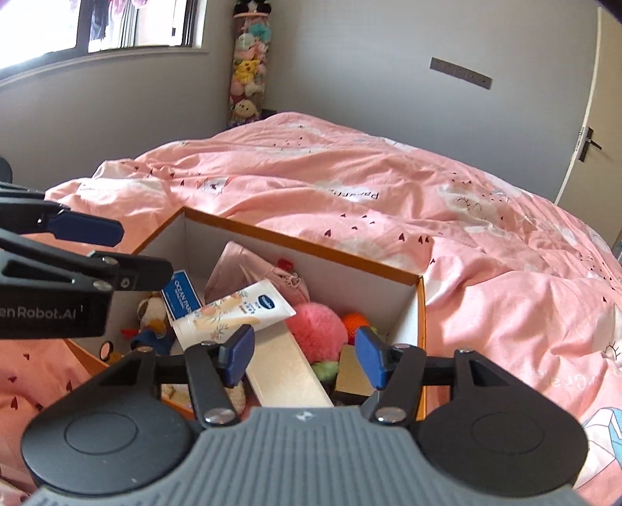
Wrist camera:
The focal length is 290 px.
Query: Which of these two is further from the camera: the spot at (473, 160), the spot at (174, 76)? Reply in plain English.
Result: Comparing the spot at (174, 76) and the spot at (473, 160), the more distant object is the spot at (473, 160).
Query: Report the point-to-point distance between the spot at (381, 283) and the spot at (182, 79). Reply in plain English.
Result: The real-world distance between the spot at (381, 283) and the spot at (182, 79) is approximately 1.91m.
Query: Would you say the spot at (340, 85) sits under 4m away from the camera? Answer yes or no.
Result: Yes.
Query: I need the actual distance from the spot at (348, 191) to the spot at (340, 85), not the on-screen one. Reply in plain English.
Result: Measured in 3D, the distance from the spot at (348, 191) to the spot at (340, 85) is 1.59m.
Query: Give me the range from the camera to the spot at (381, 283). Reply in plain English.
Result: The camera's distance to the spot at (381, 283) comes out to 0.32m.
Query: Judging from the image, how far is the spot at (406, 269) from the spot at (473, 160)? Reply in plain English.
Result: Straight-line distance, the spot at (406, 269) to the spot at (473, 160): 1.79m.
Query: What's the depth of the spot at (406, 269) in this frame? Reply in plain English.
Result: From the look of it, the spot at (406, 269) is 0.43m from the camera.
Query: Which sits further from the lens, the spot at (348, 191) or the spot at (182, 79)? Reply in plain English.
Result: Of the pair the spot at (182, 79) and the spot at (348, 191), the one farther out is the spot at (182, 79).
